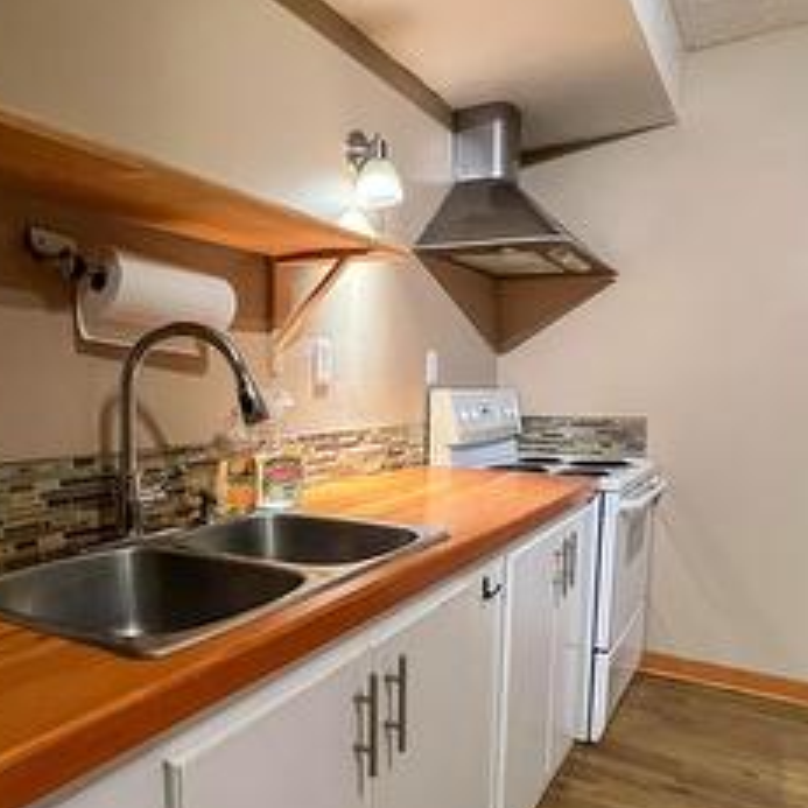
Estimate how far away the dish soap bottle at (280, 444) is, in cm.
161.3
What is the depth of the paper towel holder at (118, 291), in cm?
124.3
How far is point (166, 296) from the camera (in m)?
1.287
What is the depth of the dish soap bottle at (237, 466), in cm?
156.4
